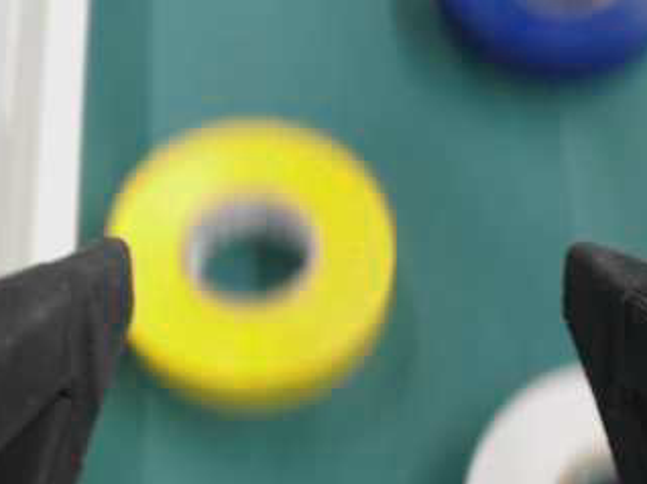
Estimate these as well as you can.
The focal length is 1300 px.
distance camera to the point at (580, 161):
36.5 cm
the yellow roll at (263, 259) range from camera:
34.8 cm
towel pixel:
Not in the image
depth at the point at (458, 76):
37.8 cm
